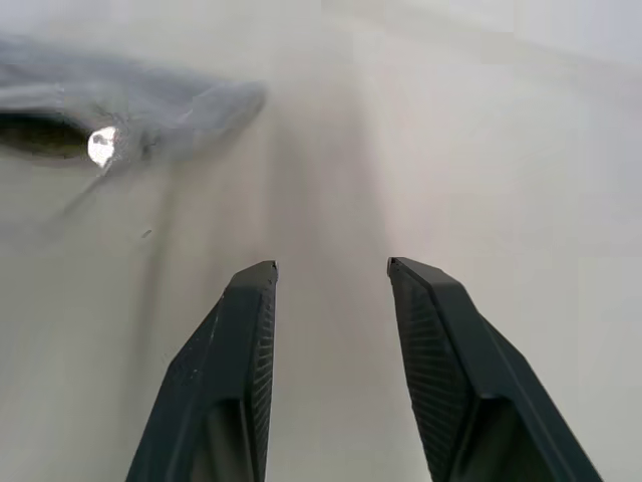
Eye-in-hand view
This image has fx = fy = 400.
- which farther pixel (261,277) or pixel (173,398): Pixel (261,277).
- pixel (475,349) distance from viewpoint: 2.4 inches.
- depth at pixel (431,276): 3.1 inches.
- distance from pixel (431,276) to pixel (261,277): 1.3 inches.
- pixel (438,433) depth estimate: 2.6 inches.
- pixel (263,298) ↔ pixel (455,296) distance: 1.4 inches.
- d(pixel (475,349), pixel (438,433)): 0.7 inches.
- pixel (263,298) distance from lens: 2.9 inches.
